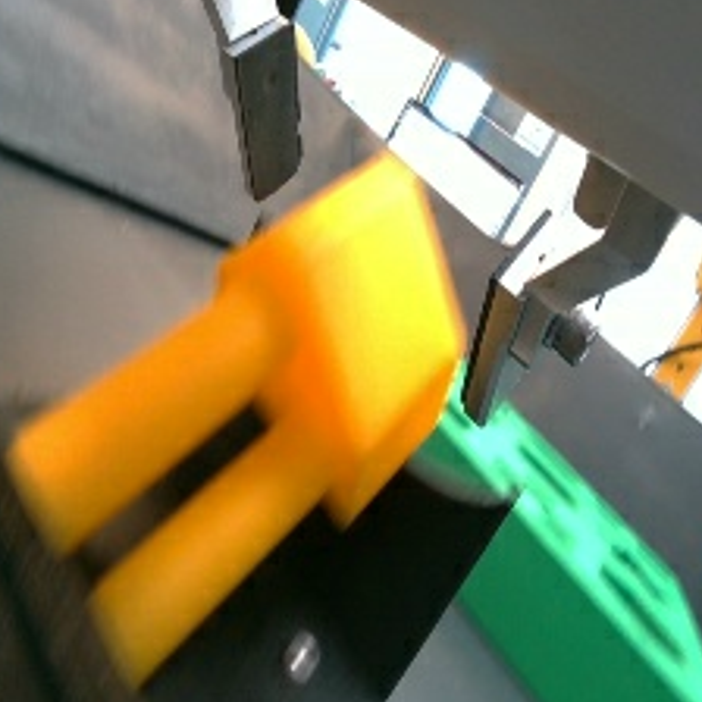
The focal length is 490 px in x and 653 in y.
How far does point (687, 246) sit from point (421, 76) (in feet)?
5.656

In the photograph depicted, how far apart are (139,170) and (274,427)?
277 millimetres

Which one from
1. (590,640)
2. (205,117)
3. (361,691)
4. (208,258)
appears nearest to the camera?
(361,691)

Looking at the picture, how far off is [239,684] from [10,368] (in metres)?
0.113

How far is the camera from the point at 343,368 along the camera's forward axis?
0.114 metres

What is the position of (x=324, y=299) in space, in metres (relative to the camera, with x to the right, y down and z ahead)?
(-0.006, -0.009, 0.111)

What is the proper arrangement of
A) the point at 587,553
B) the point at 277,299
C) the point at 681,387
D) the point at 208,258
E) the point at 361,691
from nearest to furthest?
the point at 277,299 < the point at 361,691 < the point at 587,553 < the point at 208,258 < the point at 681,387

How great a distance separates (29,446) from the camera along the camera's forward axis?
87 millimetres

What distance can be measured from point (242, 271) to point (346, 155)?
568 millimetres

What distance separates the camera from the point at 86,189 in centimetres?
31.3

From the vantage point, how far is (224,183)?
425 millimetres

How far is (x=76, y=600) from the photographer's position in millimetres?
82

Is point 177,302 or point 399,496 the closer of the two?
point 399,496

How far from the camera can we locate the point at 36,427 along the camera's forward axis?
0.296 ft

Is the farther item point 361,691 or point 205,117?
point 205,117

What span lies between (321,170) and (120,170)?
28.9 centimetres

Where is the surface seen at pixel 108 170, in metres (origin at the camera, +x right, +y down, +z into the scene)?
(-0.161, -0.090, 0.322)

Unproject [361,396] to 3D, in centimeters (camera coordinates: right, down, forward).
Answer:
(0.3, 0.8, 11.7)

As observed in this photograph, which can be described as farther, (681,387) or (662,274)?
(662,274)

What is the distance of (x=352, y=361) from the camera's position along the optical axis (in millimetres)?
116

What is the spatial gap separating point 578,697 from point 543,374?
0.360 meters

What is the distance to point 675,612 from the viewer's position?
0.305 metres

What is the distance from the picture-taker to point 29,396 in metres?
0.161
